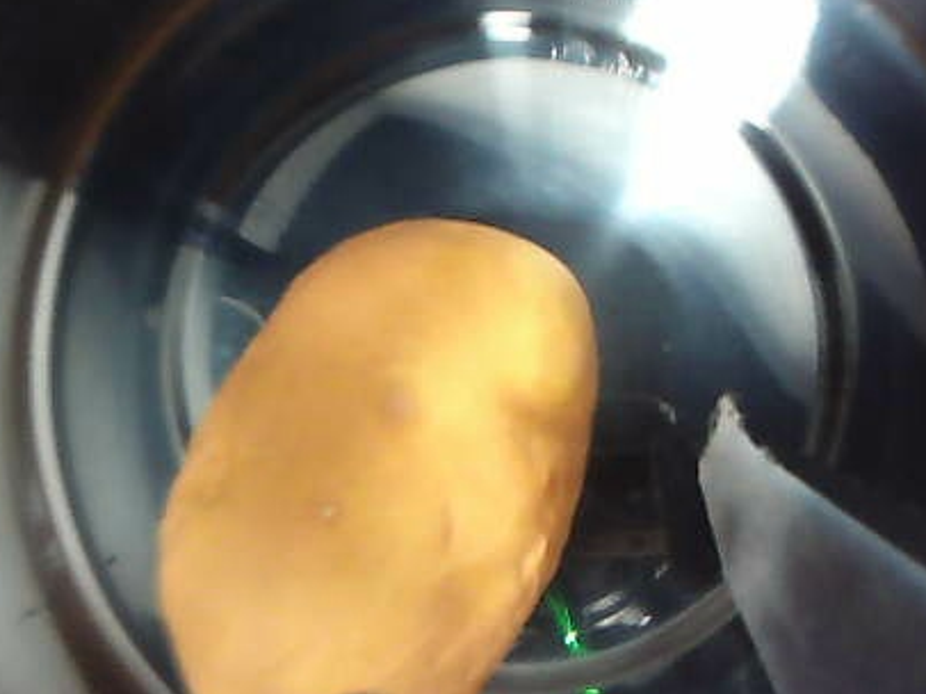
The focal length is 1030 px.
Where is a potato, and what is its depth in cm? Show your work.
Location: (388, 471)
Endpoints: (200, 426), (547, 588)
Apparent size = √((547 - 200)² + (588 - 426)²) = 383 px
True size ≈ 5.6 cm
Depth = focal length × true size / apparent size = 1030 × 5.6 / 383 = 15.1 cm
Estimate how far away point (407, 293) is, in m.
0.145
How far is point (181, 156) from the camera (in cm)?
21.7
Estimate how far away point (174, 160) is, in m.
0.217
